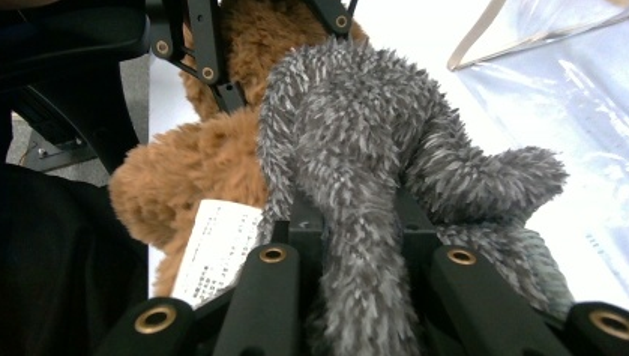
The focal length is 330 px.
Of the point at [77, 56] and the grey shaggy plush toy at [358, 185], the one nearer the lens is the grey shaggy plush toy at [358, 185].
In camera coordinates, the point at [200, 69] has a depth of 154mm.
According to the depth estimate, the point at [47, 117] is 1154mm from the camera.
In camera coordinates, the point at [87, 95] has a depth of 404mm.
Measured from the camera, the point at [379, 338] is 60mm away.
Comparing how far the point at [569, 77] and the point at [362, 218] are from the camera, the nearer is the point at [362, 218].
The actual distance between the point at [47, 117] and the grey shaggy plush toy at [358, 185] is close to 1456mm.
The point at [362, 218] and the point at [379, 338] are 26mm apart.
